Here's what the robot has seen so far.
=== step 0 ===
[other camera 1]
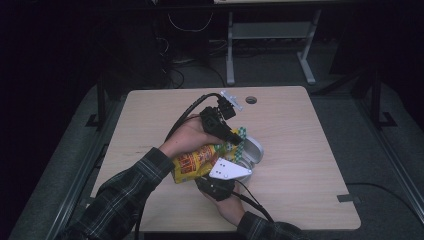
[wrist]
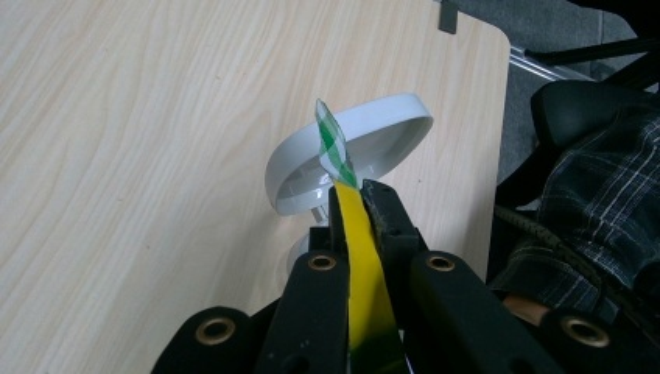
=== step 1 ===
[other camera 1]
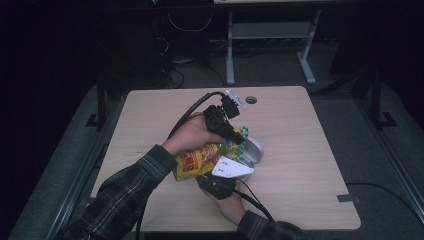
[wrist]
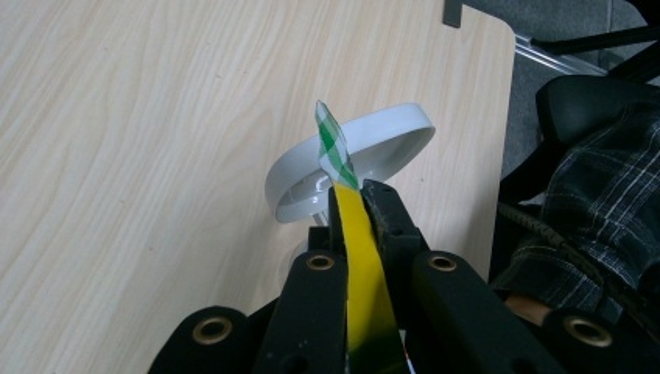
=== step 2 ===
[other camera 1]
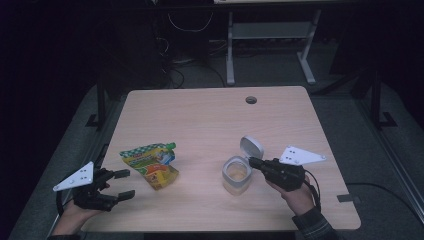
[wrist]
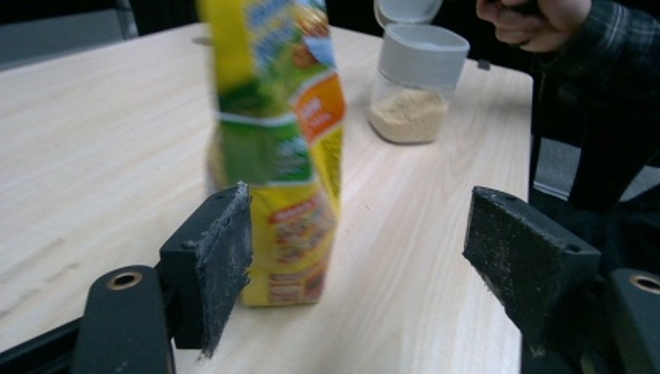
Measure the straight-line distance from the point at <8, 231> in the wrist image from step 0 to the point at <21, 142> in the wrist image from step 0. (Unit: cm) about 7.0 cm
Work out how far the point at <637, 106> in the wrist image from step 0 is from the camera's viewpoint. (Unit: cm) about 30.9 cm
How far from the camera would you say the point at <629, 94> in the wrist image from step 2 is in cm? about 40.9 cm
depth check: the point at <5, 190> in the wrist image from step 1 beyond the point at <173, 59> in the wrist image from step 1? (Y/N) N
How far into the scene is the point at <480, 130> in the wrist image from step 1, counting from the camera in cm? about 35.5 cm
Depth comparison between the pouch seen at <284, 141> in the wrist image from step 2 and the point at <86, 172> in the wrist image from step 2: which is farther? the point at <86, 172> in the wrist image from step 2
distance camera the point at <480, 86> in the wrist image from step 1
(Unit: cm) about 37.0 cm
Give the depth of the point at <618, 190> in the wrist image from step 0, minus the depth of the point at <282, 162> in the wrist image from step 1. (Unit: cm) 15.4 cm
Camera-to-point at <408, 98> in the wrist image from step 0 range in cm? about 13.0 cm
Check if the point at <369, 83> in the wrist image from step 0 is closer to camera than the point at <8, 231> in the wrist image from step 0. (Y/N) N
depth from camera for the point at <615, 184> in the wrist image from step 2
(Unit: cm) about 53.2 cm
